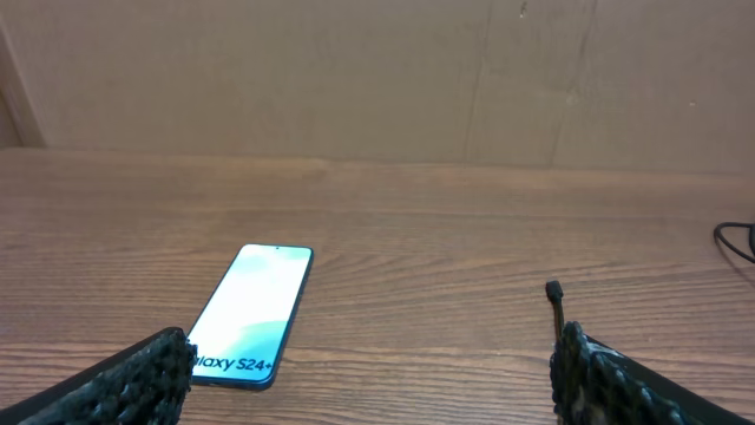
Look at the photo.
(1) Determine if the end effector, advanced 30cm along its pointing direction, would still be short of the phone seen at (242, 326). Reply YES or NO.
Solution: NO
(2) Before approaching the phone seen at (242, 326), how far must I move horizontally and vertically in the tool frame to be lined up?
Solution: You'd move 10.7cm to the left and 14.2cm down.
